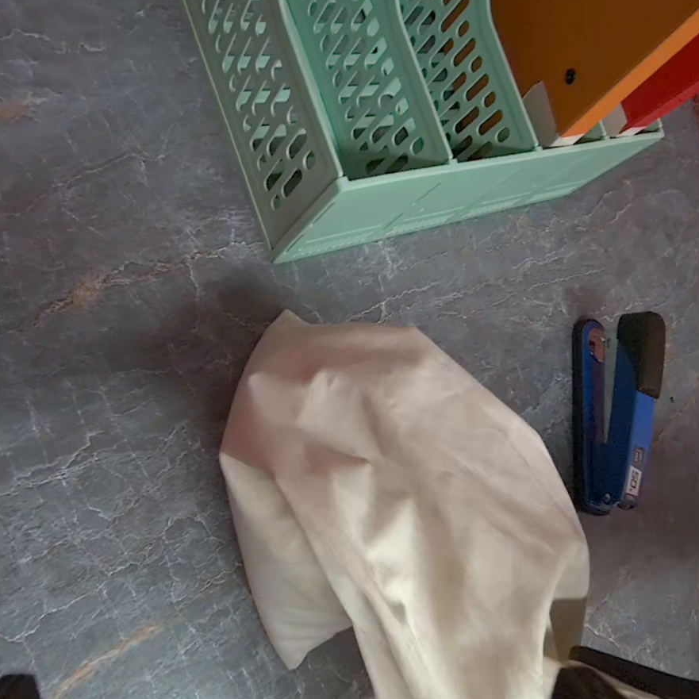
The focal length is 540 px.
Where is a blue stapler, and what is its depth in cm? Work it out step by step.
Position in the image: (611, 431)
Edge pixels: (619, 321), (619, 507)
Size in the image = 507 - 321 = 186 px
True size: about 14.1 cm
Depth = focal length * true size / size in the image = 540 * 14.1 / 186 = 40.9 cm
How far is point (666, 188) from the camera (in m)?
0.59
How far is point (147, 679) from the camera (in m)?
0.27
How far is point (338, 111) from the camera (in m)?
0.37
